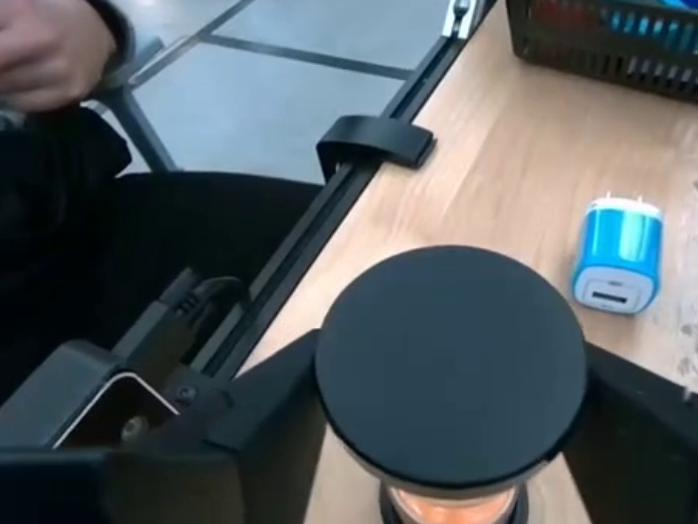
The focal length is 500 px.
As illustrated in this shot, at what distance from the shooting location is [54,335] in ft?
1.42

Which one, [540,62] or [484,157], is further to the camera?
[540,62]

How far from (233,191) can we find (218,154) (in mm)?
888

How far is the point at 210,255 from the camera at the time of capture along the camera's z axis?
1.546 ft

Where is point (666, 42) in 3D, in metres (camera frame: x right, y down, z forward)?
(0.165, -0.114, 0.247)

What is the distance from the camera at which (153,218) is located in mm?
510

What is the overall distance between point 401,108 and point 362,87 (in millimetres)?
1225

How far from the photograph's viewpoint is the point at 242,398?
7.3 cm

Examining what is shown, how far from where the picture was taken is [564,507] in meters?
0.15

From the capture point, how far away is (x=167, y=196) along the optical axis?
0.53 metres

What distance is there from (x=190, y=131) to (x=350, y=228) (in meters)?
1.33

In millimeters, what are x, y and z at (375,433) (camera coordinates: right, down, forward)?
(4, 26, 76)

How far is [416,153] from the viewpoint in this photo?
0.27 metres

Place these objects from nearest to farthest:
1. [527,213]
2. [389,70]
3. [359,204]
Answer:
[527,213] < [359,204] < [389,70]

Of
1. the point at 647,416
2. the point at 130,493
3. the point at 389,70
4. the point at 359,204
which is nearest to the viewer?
the point at 130,493

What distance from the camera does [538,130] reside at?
0.27 metres

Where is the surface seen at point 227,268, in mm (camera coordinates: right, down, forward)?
(-108, 6, 459)

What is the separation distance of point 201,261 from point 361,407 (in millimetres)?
414

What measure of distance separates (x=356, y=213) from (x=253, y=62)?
5.130 ft

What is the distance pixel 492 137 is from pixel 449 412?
230 mm

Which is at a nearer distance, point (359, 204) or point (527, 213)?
point (527, 213)

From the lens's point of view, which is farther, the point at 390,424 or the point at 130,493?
the point at 390,424

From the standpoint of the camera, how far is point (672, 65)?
0.25 m
